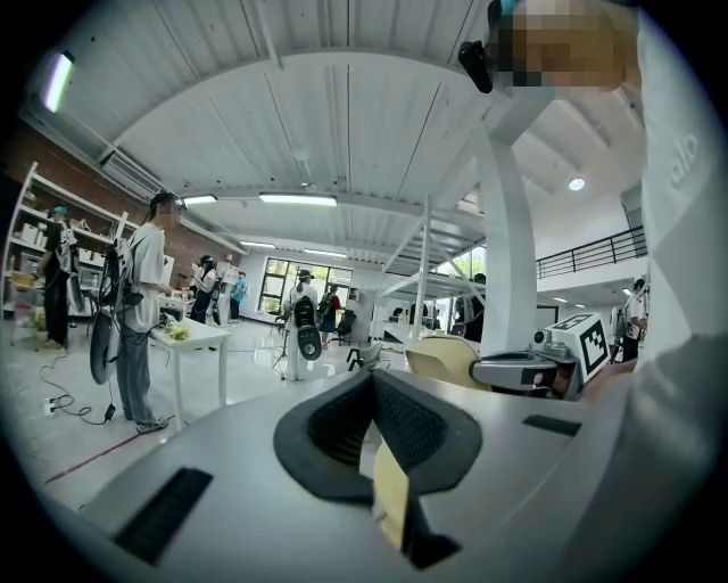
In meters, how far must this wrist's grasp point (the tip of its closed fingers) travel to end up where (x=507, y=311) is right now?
1.031

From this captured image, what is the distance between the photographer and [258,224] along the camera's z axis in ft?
13.177

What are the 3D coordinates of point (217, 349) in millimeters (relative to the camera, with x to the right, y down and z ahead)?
(-2706, 1109, 2449)

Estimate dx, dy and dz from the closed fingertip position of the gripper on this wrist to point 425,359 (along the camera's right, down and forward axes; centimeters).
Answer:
(8.1, 5.3, 12.8)

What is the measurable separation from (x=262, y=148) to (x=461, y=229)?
252.1cm

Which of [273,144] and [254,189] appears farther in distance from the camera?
[254,189]

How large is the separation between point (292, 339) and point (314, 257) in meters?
3.345

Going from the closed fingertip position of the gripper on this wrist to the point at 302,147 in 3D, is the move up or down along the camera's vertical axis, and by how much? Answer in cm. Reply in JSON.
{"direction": "up", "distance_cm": 150.4}

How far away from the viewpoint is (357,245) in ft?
14.823

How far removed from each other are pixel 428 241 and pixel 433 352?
3.178ft

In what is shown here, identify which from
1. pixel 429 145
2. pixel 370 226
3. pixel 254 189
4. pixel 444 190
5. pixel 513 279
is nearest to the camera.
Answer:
pixel 513 279

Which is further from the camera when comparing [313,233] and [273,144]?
[313,233]

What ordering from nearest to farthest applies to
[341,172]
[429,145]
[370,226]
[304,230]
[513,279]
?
1. [513,279]
2. [429,145]
3. [341,172]
4. [370,226]
5. [304,230]

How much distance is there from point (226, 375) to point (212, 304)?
1428 millimetres

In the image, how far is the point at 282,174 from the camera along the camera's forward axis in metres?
2.177

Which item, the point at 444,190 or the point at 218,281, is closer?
the point at 444,190

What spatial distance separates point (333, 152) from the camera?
1747 mm

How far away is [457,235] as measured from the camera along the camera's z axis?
129.2cm

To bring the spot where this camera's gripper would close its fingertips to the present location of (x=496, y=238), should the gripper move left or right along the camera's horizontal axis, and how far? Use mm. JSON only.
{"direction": "right", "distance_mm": 842}

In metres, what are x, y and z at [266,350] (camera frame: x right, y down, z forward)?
(-2.096, 1.304, 3.197)

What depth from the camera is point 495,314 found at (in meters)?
0.882

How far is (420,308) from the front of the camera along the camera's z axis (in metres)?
1.005

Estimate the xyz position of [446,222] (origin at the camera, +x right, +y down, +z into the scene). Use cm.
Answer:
(58.3, -47.9, 113.9)

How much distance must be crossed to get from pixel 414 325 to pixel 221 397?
1.802m

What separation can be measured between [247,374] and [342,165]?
3160 millimetres

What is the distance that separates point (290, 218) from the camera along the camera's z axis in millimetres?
3595

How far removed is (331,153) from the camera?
1.764 meters
